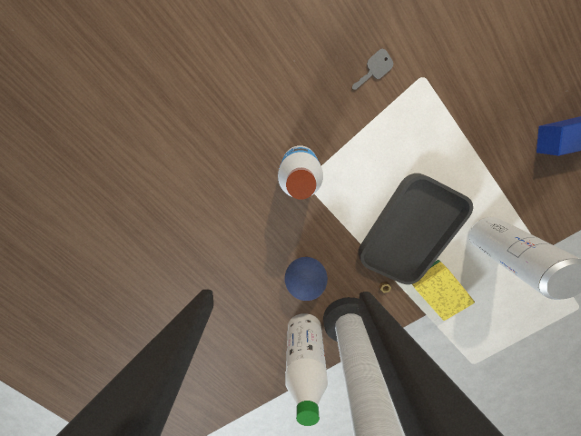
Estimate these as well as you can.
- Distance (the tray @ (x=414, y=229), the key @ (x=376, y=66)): 9 inches
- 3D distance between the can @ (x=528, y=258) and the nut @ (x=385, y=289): 8 inches
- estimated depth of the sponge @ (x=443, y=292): 16 inches
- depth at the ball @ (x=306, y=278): 15 inches
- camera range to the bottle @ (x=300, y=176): 10 inches
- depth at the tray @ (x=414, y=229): 16 inches
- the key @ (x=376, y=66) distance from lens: 13 inches
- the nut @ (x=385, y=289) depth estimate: 17 inches
